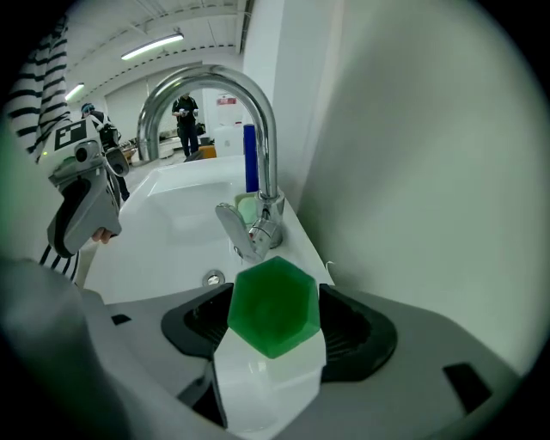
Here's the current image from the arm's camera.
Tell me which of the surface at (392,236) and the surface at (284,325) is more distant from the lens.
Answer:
surface at (392,236)
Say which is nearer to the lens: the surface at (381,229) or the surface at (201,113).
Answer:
surface at (381,229)
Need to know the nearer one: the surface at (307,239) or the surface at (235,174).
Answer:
surface at (307,239)
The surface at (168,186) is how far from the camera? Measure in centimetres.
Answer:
39.4
